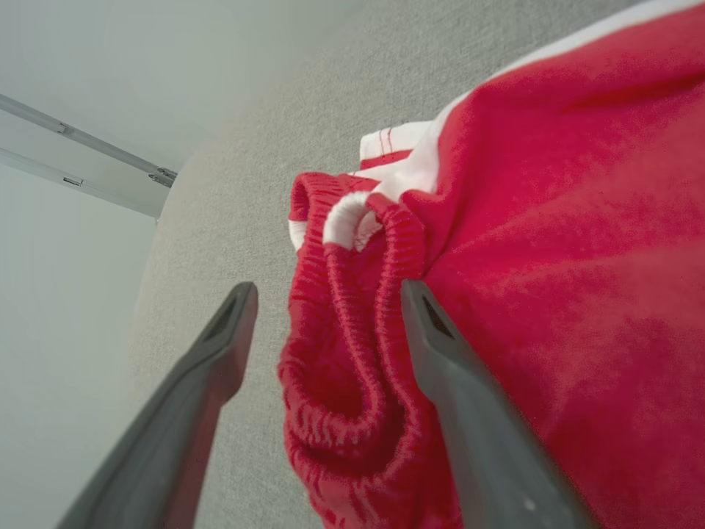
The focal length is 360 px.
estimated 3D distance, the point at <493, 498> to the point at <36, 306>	0.925 meters.
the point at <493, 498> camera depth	0.060 meters.
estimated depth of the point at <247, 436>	0.215 meters.
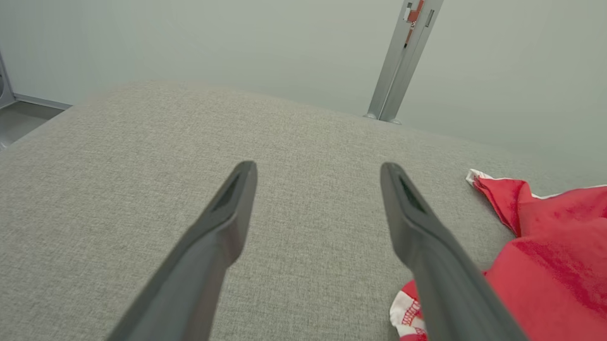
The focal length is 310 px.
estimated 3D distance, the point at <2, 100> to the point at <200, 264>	1.110 meters.
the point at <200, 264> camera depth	0.071 meters.
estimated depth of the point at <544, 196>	0.362 meters.
